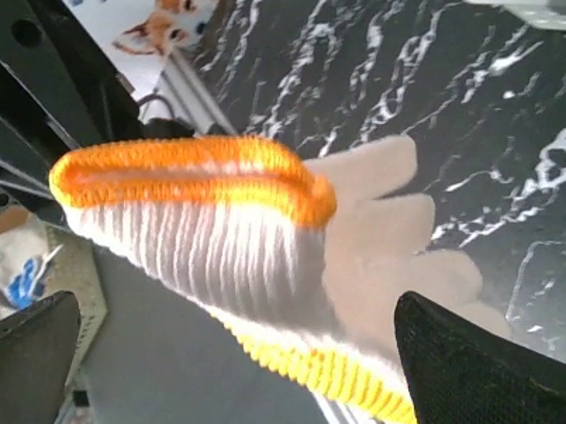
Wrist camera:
Input: Is pixel [287, 55] less than 30 in out from the lens?
Output: Yes.
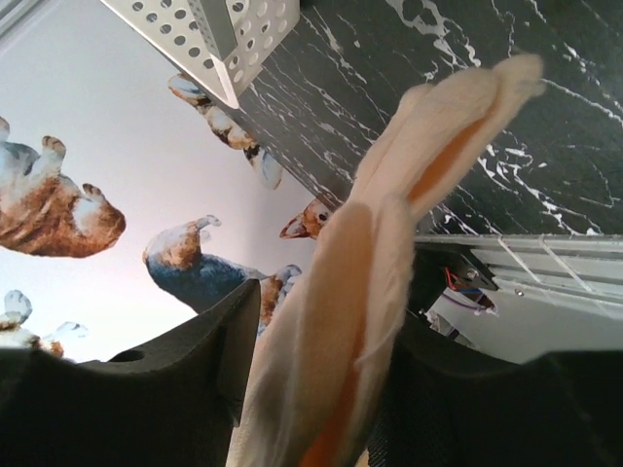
Input: Is pixel [210, 195] less than 20 in out from the lens?
Output: No.
